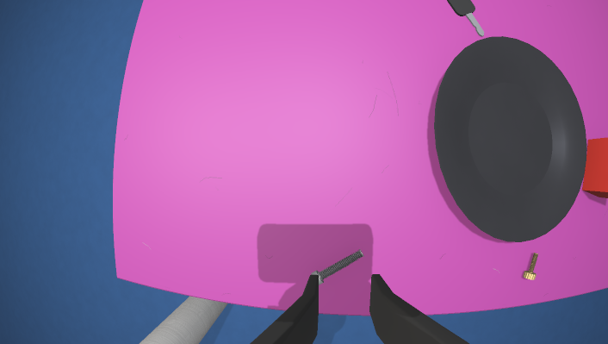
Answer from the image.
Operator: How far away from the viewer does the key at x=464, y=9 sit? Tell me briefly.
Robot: Looks like 22.8 cm.
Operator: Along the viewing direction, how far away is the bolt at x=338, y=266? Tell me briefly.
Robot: Depth: 23.1 cm.
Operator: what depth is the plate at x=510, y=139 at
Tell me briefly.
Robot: Estimated at 22.4 cm.
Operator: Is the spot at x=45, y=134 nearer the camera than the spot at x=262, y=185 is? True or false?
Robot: false
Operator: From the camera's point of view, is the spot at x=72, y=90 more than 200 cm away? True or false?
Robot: false
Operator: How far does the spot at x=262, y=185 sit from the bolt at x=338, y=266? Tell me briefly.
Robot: Somewhere around 9.4 cm.
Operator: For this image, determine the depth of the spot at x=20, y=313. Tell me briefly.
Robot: About 110.6 cm.
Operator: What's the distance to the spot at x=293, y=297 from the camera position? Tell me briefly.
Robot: Estimated at 24.3 cm.
